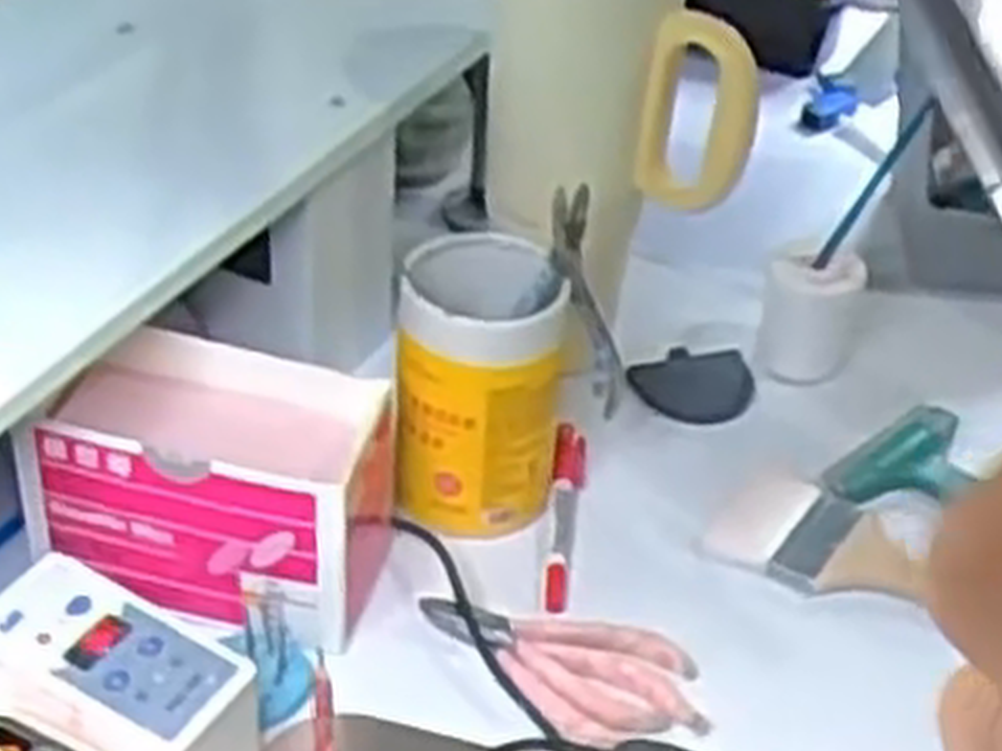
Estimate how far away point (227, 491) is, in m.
0.729
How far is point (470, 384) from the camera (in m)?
0.784
